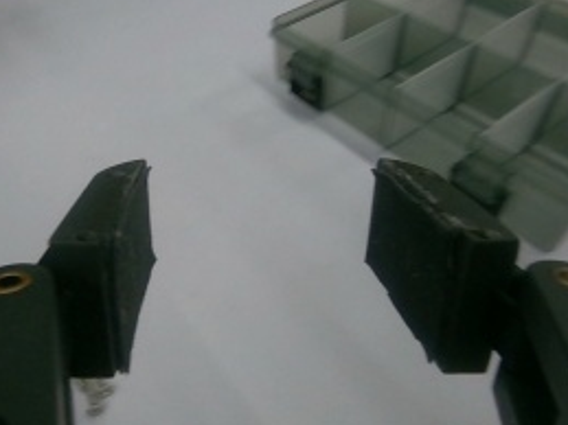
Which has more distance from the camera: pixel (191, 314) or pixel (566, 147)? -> Pixel (566, 147)
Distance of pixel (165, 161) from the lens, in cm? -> About 27.2 cm
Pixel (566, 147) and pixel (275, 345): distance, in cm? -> About 18.9 cm
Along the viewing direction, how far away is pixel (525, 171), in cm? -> About 20.8 cm
